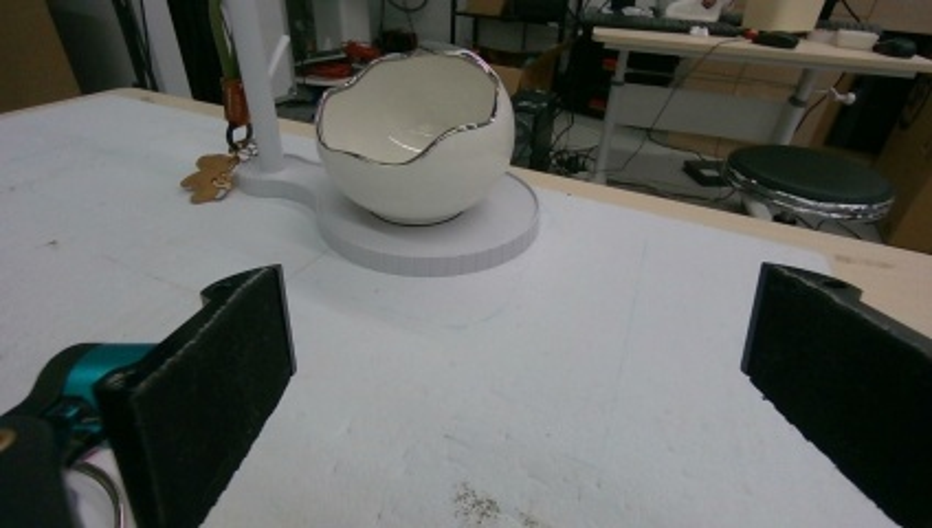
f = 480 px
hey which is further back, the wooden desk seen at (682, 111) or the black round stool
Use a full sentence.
From the camera's viewpoint, the farther of the wooden desk seen at (682, 111) and the black round stool is the wooden desk.
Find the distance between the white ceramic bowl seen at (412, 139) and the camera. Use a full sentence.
From where the picture was taken, the white ceramic bowl seen at (412, 139) is about 36.9 centimeters away.
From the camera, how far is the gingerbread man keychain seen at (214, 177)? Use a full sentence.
The distance from the camera to the gingerbread man keychain seen at (214, 177) is 38.6 centimeters.
